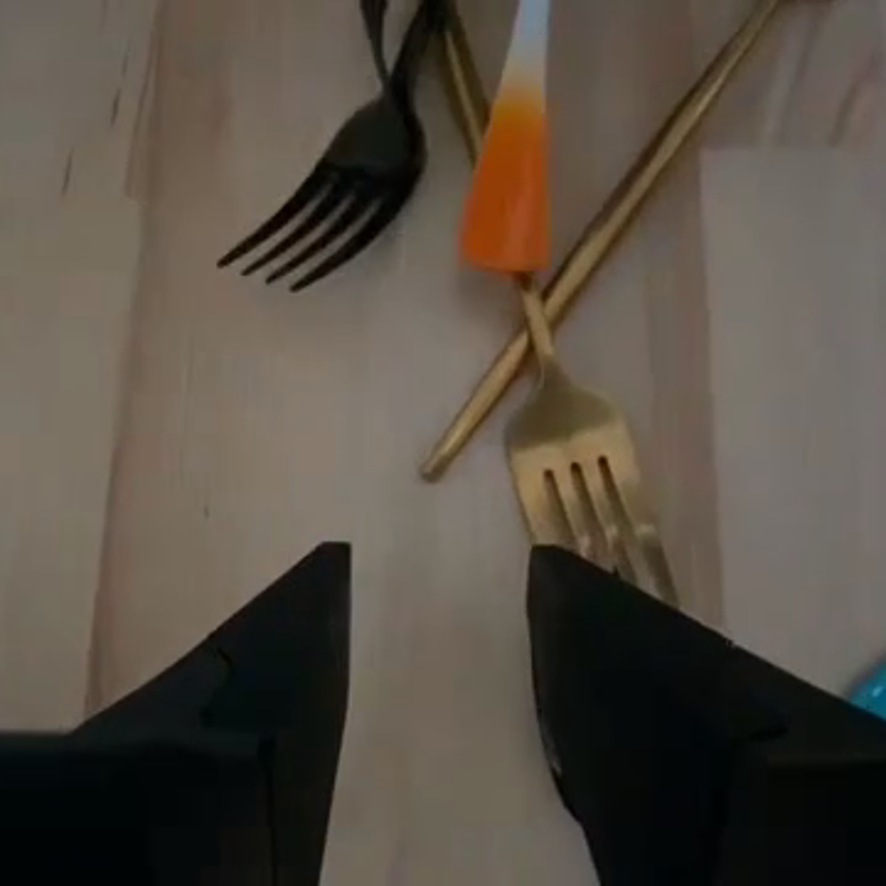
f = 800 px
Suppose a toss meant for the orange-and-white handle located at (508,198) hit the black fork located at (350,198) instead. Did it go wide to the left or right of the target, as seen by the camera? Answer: Left
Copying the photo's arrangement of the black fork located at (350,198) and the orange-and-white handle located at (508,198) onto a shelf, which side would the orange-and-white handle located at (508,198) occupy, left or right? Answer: Right
